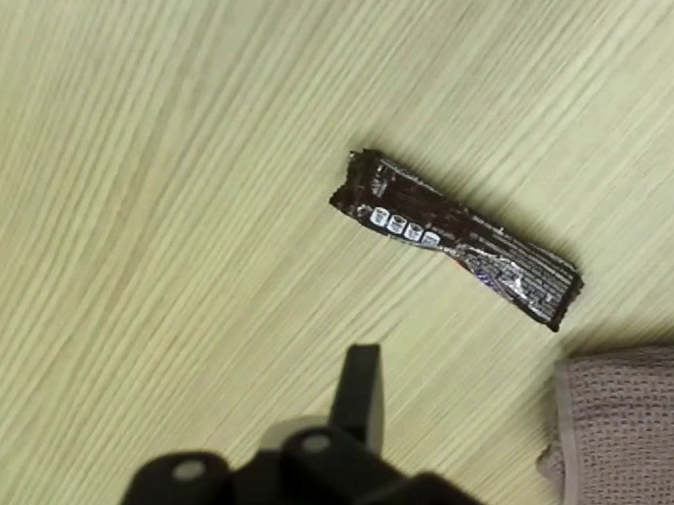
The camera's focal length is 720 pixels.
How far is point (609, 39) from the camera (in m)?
0.30
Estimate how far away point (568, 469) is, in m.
0.37
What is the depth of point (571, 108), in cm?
32.2
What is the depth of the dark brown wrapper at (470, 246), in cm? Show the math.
Real size ≈ 12.2 cm
Endpoints: (347, 175), (568, 303)
Size in pixels = √((568 − 347)² + (303 − 175)²) = 255 px
Depth = focal length × real size ÷ size in pixels = 720 × 12.2 ÷ 255 = 34.4 cm
